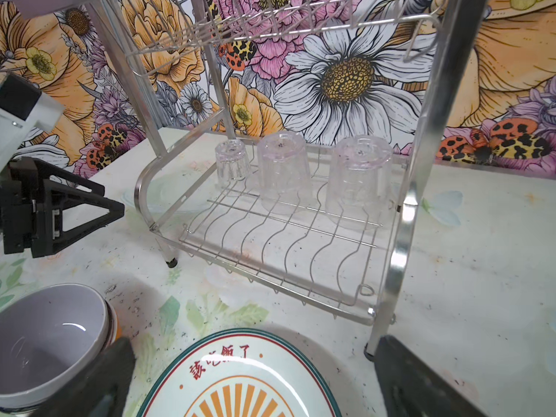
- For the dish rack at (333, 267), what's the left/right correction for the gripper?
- About 4.6 inches right.
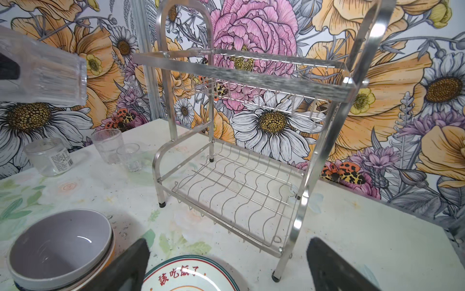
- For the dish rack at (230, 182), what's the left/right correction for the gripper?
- About 0.5 inches right.
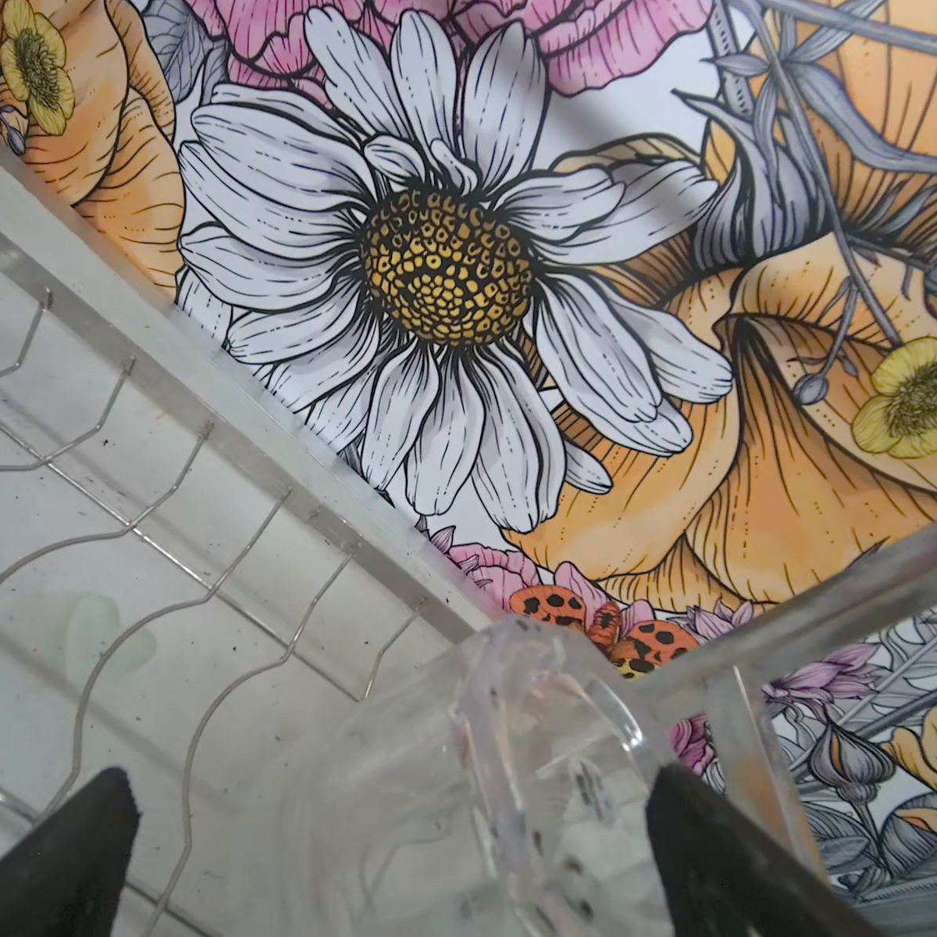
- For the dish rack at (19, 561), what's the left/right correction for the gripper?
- About 5.5 inches left.
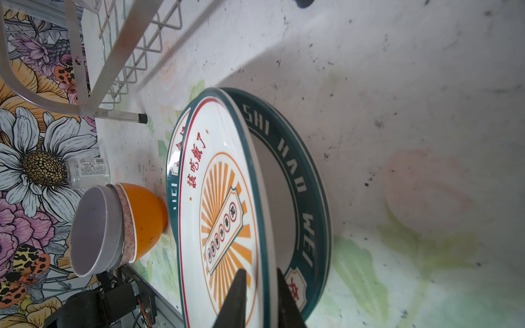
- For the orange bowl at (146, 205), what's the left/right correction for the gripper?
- About 6.4 inches left.
